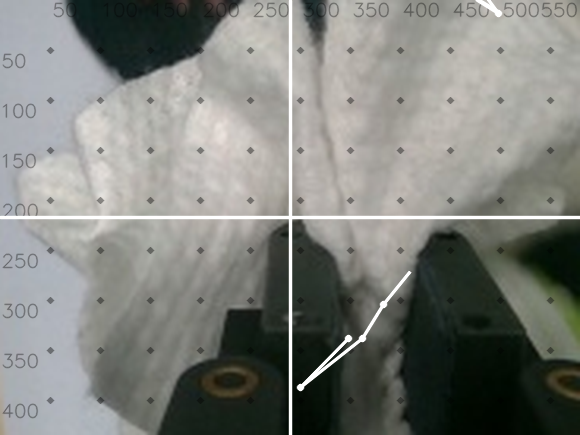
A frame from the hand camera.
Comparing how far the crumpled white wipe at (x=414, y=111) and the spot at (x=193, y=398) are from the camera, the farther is the crumpled white wipe at (x=414, y=111).
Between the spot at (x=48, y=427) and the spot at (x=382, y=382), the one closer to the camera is the spot at (x=382, y=382).
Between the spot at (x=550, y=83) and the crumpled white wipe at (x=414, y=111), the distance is 21 mm.
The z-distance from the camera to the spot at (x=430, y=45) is 97 mm.
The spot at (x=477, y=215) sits 103 mm from the camera.
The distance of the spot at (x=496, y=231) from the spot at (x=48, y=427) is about 165 mm.
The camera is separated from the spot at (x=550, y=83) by 98 mm.
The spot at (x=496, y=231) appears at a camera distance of 112 mm.
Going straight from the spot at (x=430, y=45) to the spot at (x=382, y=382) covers 48 mm.
